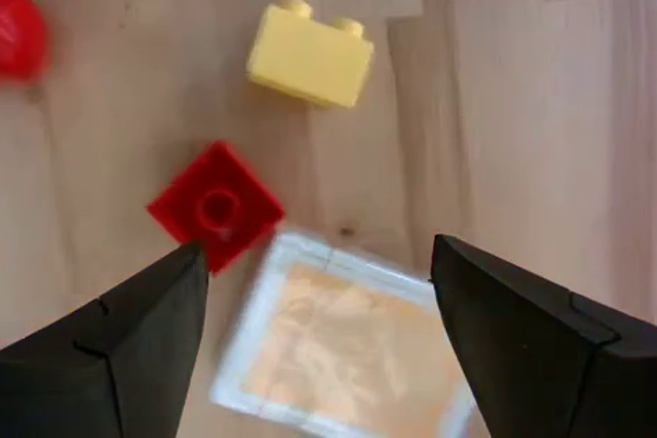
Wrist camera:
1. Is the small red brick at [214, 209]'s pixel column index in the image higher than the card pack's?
no
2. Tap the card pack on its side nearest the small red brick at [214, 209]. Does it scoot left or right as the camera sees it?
right
